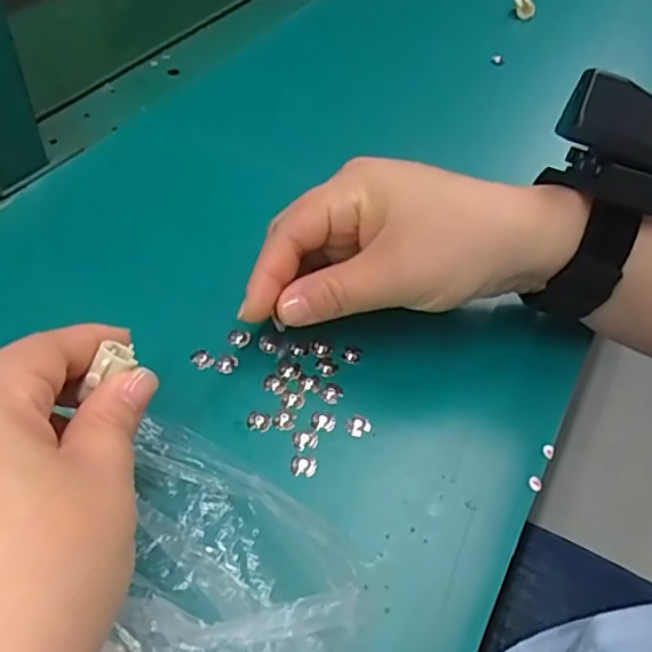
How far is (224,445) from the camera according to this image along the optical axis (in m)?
0.262

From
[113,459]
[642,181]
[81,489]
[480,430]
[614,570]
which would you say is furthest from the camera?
[614,570]

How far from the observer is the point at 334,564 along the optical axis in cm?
23.1

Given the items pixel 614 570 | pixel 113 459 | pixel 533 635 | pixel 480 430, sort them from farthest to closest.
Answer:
pixel 614 570 > pixel 533 635 > pixel 480 430 > pixel 113 459

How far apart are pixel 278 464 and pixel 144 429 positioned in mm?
55

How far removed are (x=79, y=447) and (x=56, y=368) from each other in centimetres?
2.7

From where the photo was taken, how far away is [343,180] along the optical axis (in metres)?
0.267

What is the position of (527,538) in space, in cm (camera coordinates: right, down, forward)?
(15.7, 16.5, 50.1)

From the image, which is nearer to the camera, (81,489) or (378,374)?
(81,489)

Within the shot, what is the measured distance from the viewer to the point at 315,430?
0.890ft

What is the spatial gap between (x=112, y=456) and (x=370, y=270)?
125 millimetres

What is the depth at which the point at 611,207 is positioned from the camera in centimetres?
25.4

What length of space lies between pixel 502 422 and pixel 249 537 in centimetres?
11.9

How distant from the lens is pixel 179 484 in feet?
0.813

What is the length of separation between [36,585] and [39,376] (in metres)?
0.064

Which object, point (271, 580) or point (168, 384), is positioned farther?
point (168, 384)

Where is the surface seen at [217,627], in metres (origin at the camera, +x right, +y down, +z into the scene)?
(-0.036, 0.099, 0.213)

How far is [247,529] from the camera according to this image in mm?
240

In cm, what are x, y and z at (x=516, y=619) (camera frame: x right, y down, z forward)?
(13.2, 20.4, 44.9)

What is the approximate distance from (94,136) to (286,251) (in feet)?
0.675

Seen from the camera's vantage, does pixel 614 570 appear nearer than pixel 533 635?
No

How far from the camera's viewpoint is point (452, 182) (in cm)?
26.6

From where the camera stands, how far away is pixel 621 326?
0.296 m
